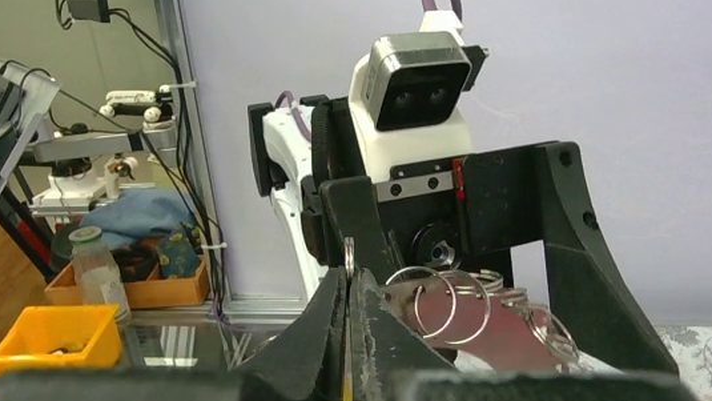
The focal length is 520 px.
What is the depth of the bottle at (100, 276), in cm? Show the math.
Real span: about 6.1 cm
Edges: (78, 283), (118, 271)
Span in pixels = sqrt((118 - 78)^2 + (283 - 271)^2) = 42 px
Distance from the camera = focal length * real span / span in pixels = 520 * 6.1 / 42 = 75.5 cm
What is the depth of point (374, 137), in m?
0.256
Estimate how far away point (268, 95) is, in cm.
76.4
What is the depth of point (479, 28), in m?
0.702
